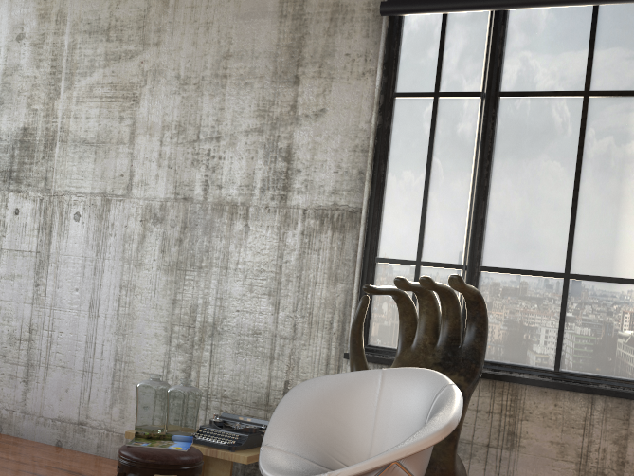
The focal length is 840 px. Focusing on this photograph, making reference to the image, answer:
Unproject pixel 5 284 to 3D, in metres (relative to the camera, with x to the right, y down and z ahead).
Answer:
(-2.40, 0.36, 6.47)

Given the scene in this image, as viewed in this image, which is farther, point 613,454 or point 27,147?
point 27,147

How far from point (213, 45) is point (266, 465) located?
3340 millimetres

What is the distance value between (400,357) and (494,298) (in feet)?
2.43

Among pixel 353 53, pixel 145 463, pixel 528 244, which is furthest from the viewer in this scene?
pixel 353 53

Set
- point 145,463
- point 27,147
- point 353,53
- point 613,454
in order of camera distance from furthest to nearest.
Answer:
point 27,147 > point 353,53 > point 613,454 > point 145,463

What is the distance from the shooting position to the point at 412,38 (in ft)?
17.5

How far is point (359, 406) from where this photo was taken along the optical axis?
3860mm

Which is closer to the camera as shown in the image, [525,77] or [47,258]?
[525,77]

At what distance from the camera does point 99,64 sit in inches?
247

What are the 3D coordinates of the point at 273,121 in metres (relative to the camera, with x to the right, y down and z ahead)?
(-0.29, -0.76, 5.57)

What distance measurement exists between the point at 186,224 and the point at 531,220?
233cm

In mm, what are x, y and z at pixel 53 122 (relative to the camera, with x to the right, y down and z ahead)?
(-1985, -863, 6415)

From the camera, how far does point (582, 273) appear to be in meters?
4.71

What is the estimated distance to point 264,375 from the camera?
540 centimetres

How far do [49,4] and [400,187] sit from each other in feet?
10.6

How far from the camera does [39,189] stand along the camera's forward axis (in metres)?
6.41

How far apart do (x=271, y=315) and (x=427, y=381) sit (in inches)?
75.0

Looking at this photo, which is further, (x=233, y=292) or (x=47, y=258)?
(x=47, y=258)

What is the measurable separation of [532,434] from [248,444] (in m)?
1.64

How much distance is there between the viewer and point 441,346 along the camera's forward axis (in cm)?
444

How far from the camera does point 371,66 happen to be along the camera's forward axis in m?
5.31

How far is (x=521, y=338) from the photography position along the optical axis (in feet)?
15.8
